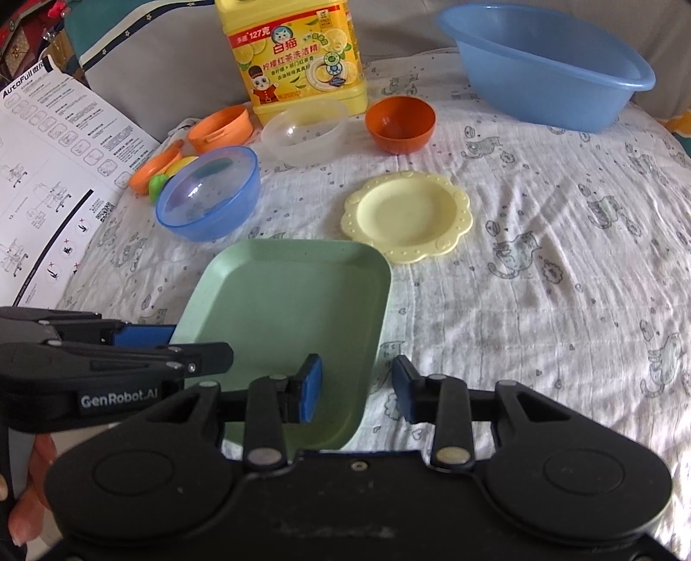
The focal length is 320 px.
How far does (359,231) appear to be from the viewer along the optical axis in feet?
0.757

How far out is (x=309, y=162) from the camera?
0.961 feet

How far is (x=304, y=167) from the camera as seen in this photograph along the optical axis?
300mm

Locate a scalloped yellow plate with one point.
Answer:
(408,214)

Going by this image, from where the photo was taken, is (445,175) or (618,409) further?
(445,175)

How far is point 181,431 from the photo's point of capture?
0.058 metres

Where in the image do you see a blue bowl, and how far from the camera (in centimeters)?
(210, 192), 29.4 centimeters

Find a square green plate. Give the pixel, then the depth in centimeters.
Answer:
[290, 311], 18.2 centimeters

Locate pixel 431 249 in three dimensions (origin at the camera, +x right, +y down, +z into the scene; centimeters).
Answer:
(4.9, -2.4, 20.8)

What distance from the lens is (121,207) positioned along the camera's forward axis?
37.7 cm

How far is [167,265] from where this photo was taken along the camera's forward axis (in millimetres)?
261

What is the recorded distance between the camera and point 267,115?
35.9 centimetres

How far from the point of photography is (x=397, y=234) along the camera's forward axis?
0.748 ft

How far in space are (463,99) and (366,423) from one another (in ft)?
1.197

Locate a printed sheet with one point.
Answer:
(52, 164)

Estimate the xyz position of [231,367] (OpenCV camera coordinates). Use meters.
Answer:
(-0.072, 0.047, 0.169)

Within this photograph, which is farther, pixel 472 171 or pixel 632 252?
pixel 472 171

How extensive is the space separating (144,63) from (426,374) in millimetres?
714

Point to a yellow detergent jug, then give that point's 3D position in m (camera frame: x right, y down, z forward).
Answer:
[294,56], at (-0.071, -0.256, 0.289)

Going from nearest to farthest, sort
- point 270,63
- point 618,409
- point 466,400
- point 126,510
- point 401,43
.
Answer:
point 126,510 < point 466,400 < point 618,409 < point 270,63 < point 401,43

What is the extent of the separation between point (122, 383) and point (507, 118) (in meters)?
0.388

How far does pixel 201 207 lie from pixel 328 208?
137 mm

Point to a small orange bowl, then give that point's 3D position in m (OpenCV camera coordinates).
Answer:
(400, 123), at (0.042, -0.161, 0.289)
